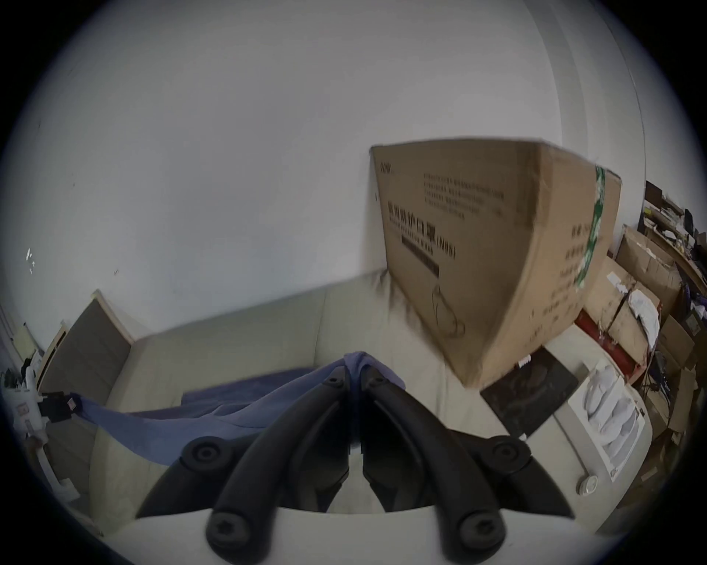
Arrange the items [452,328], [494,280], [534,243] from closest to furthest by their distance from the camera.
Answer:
[534,243]
[494,280]
[452,328]

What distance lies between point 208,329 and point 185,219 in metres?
0.463

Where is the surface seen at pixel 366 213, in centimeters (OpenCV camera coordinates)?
(4.9, -26.7, 76.9)

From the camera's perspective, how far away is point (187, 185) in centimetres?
53.7

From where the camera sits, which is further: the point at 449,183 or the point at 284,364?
the point at 284,364

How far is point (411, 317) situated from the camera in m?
0.641

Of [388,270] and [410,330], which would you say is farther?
[388,270]

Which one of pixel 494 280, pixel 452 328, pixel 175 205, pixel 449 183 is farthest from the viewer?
pixel 175 205

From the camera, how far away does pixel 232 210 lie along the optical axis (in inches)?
25.10

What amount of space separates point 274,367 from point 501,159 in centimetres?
68.5

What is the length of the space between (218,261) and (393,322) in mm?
696

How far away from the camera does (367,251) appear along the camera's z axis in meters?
0.856

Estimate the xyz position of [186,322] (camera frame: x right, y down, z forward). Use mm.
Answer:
(-833, 196, 811)

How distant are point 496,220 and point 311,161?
60.7 cm

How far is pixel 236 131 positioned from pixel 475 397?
102.2 centimetres

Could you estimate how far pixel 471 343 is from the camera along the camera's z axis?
0.375 meters

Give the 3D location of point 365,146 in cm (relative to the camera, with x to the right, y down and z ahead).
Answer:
(4.1, -47.9, 63.1)

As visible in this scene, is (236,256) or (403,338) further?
(236,256)

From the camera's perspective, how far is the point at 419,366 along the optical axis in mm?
490

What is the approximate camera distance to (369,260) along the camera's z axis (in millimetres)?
881

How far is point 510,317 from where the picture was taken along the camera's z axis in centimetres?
27.4

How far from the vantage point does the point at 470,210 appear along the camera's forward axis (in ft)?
0.947

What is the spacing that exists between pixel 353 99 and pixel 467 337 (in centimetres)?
78.5
